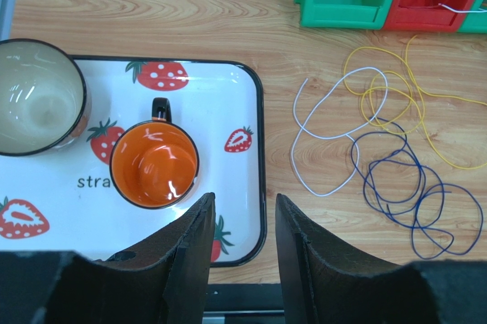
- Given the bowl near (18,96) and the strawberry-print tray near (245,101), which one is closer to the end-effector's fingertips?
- the strawberry-print tray
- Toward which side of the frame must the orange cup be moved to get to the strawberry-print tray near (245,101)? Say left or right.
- right
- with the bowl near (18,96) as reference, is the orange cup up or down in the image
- down
